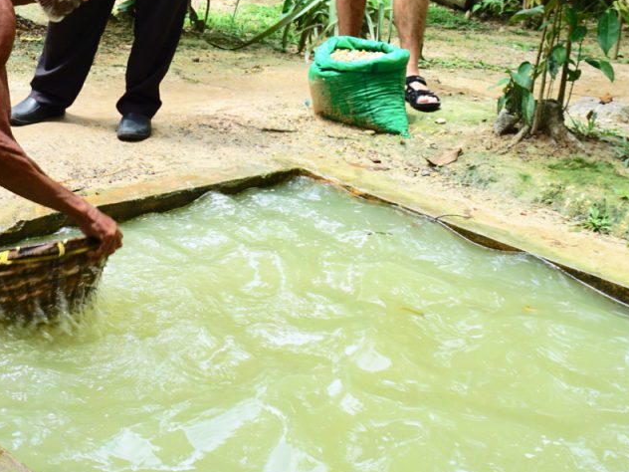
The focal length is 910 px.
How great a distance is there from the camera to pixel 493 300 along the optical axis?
3.09m

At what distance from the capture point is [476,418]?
7.93 ft

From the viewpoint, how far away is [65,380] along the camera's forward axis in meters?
2.44

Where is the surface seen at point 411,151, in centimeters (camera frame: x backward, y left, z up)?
(-454, -48, 42)

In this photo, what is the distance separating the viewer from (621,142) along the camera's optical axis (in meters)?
4.47

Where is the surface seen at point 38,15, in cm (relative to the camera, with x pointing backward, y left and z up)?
(-680, 207, 165)

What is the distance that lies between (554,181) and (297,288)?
153 cm

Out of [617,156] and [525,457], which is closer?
[525,457]

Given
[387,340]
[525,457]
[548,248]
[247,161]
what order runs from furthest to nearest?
1. [247,161]
2. [548,248]
3. [387,340]
4. [525,457]

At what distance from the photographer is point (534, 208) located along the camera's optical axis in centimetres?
392

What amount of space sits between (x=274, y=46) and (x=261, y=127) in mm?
2464

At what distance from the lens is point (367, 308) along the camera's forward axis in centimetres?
299

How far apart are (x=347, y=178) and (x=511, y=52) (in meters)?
3.91

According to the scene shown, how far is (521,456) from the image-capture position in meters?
2.27

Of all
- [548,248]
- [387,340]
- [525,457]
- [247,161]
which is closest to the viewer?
[525,457]

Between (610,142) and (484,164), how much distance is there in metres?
0.67

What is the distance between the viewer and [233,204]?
12.3 ft

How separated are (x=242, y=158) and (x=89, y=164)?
0.70 metres

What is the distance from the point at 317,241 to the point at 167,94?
221 centimetres

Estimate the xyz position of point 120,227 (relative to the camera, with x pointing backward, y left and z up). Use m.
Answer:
(-3.43, 0.73, 0.03)

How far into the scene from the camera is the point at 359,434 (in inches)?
91.0

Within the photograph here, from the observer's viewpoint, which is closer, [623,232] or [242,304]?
[242,304]

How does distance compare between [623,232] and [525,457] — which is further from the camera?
[623,232]
